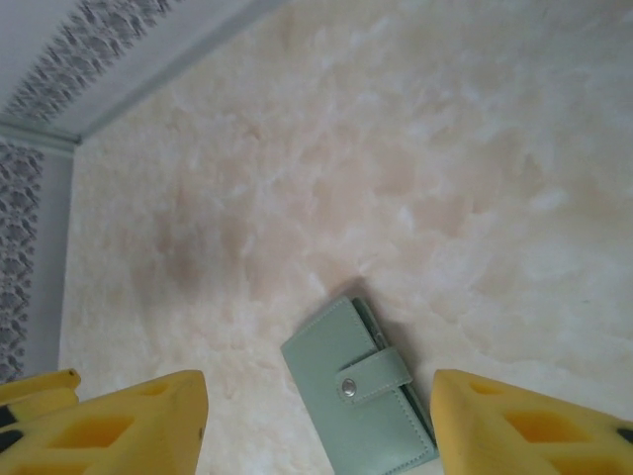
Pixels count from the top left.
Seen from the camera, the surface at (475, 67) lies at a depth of 22.8 centimeters.
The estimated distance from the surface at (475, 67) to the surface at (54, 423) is 25.1 centimeters.
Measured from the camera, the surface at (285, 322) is 31.1 centimeters away.
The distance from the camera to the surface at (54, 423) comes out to 6.8 centimeters.
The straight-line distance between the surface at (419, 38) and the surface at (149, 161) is 37.3 centimeters.
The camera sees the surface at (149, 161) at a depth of 49.7 centimeters.
